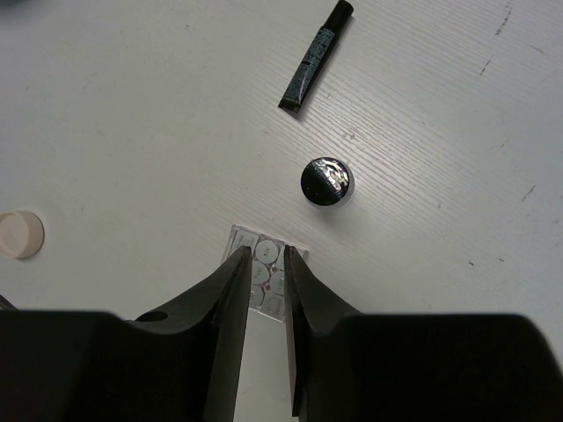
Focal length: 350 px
<question>Moving the small black-capped bottle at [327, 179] toward the black tube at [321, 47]: up or down, as seen in the picture?</question>
<answer>up</answer>
<question>If the gripper fingers can only open to 2 cm, is the small black-capped bottle narrow enough to fit between them? Answer yes or no.</question>
<answer>no</answer>
